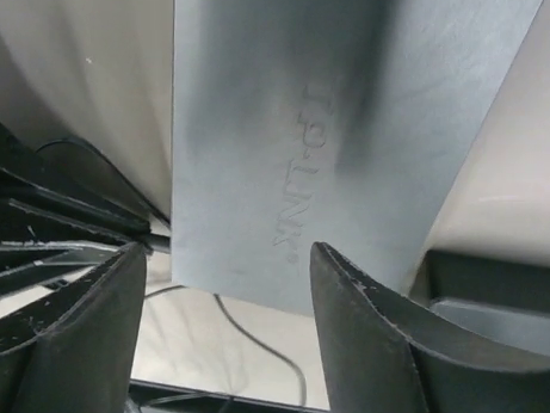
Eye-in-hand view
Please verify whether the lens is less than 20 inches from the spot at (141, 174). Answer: Yes.
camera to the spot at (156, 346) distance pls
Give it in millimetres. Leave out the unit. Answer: 314
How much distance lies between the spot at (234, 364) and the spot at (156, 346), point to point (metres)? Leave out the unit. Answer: 0.05
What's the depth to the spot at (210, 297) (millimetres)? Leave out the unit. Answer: 268
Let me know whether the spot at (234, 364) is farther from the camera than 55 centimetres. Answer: No.
